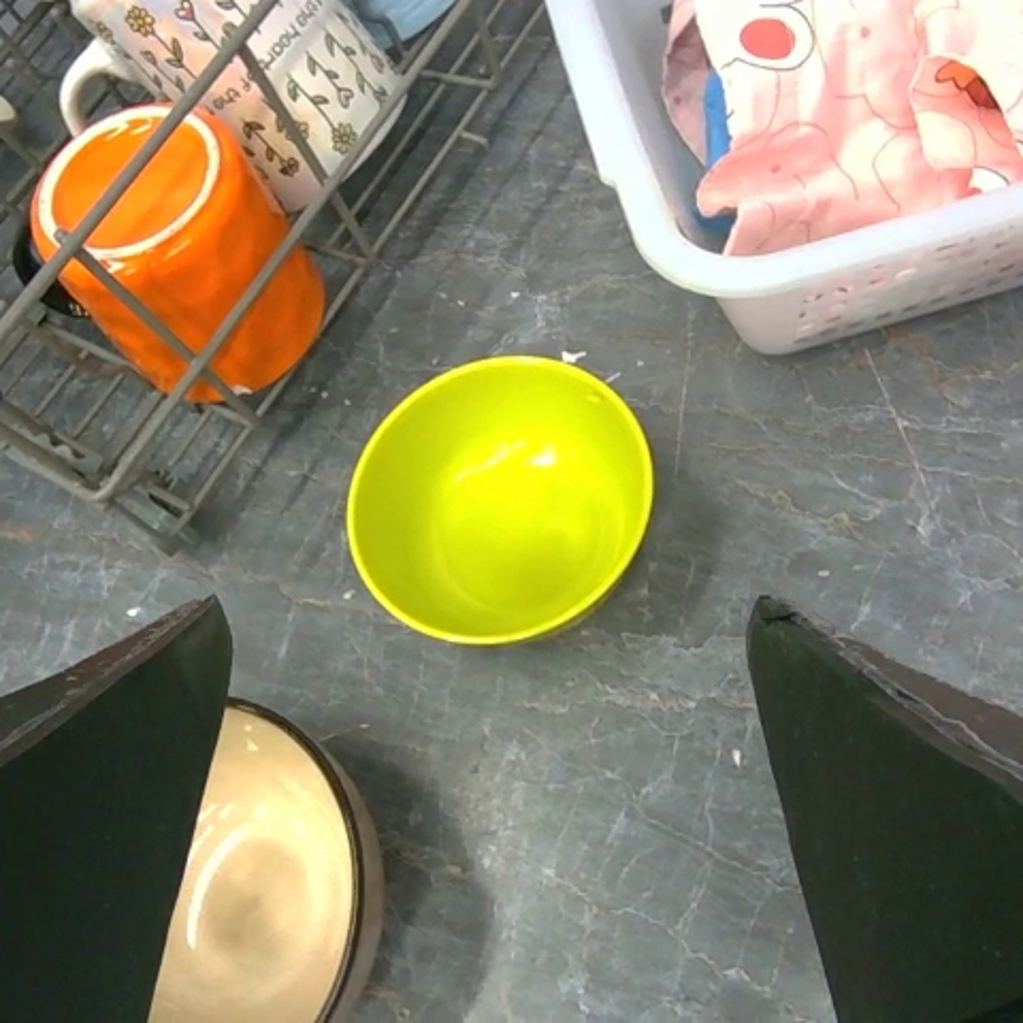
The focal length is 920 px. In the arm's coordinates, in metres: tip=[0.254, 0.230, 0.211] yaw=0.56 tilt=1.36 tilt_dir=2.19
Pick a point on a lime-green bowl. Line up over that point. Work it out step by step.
Lime-green bowl: pixel (499, 497)
Spot straight below the gripper: (645, 808)
Gap right in the picture ≈ -0.050 m
Gap up in the picture ≈ 0.123 m
Picture right, in the arm's axes = (cos(yaw), sin(yaw)) = (cos(0.56), sin(0.56)) = (0.847, 0.531)
Picture up, in the arm's axes = (-sin(yaw), cos(yaw)) = (-0.531, 0.847)
Move = gap right · picture right + gap up · picture up = -0.050 · (0.847, 0.531) + 0.123 · (-0.531, 0.847) = (-0.108, 0.078) m
Goal = tip + move = (0.254, 0.230) + (-0.108, 0.078) = (0.146, 0.308) m
Length of the move = √((-0.108)² + 0.078²) = 0.133 m
Lined up before moving (within 0.02 m)? 0.133 ≥ 0.02, so no
